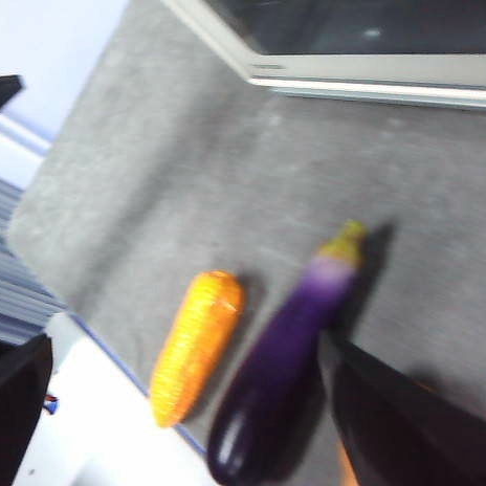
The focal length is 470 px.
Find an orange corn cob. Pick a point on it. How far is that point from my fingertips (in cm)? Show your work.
Where the fingertips would meet: at (189, 346), depth ≈ 12.3 cm
Orange corn cob: at (205, 321), depth ≈ 37.7 cm
Forward = object depth - fingertip depth = 37.7 - 12.3 = 25.4 cm
Right of the fingertips ≈ 1.5 cm
Down from the fingertips ≈ 4.1 cm
Distance = sqrt(forward^2 + right^2 + down^2) = sqrt(25.4^2 + 1.5^2 + 4.1^2) = 25.8 cm
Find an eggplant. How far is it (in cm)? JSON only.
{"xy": [268, 381], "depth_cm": 31.8}
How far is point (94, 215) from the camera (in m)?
0.645
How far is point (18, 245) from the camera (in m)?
0.781
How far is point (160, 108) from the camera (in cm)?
63.3
